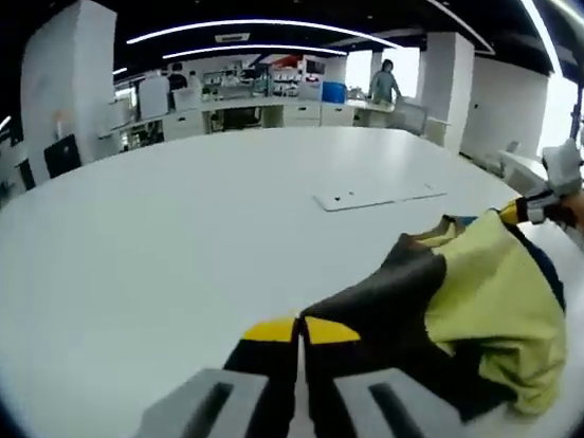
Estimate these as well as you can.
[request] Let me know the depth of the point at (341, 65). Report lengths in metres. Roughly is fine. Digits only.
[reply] 5.78
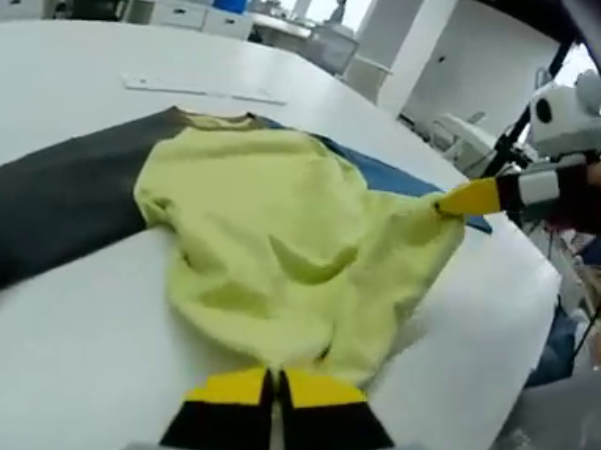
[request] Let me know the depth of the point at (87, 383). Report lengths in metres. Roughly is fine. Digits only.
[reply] 0.13
